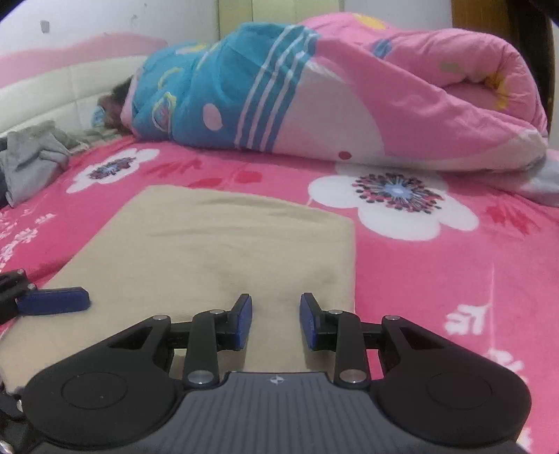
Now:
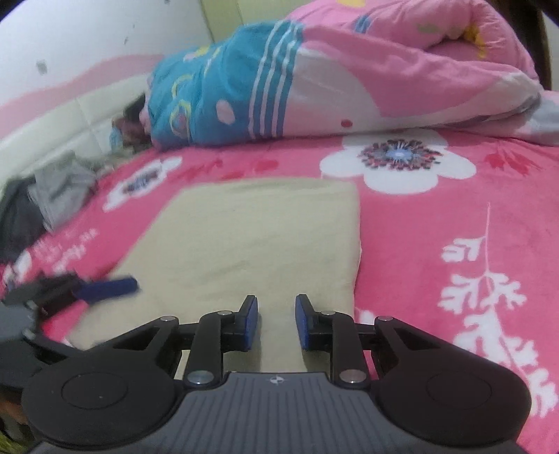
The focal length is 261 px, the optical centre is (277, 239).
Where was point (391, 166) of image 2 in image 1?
[389, 203]
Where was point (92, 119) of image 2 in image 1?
[79, 92]
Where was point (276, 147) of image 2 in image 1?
[262, 160]
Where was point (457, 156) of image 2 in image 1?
[459, 204]
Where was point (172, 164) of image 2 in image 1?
[147, 156]
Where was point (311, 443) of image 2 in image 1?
on the gripper
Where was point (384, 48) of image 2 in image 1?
[404, 76]
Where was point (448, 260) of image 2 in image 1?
[451, 328]
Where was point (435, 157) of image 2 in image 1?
[436, 201]
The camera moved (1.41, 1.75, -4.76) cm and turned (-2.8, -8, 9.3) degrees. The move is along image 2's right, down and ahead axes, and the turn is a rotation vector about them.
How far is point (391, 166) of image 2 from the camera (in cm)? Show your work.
In image 1: (389, 203)
Lens distortion: too large to triangulate
Estimated depth ≈ 34.5 cm
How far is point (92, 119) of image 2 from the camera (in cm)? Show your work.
In image 1: (79, 92)
Lens distortion: too large to triangulate
Estimated depth ≈ 99.2 cm
